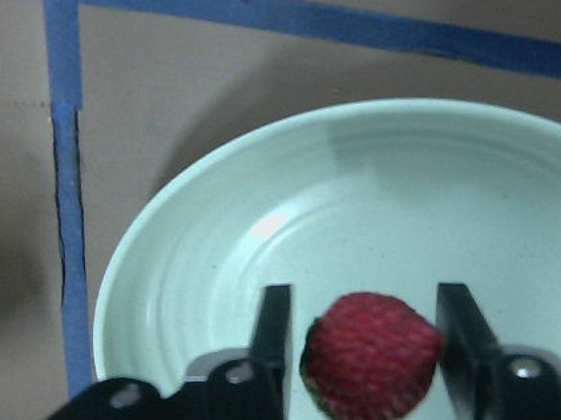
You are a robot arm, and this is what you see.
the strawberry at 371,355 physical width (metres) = 0.03
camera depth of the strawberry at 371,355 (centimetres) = 14
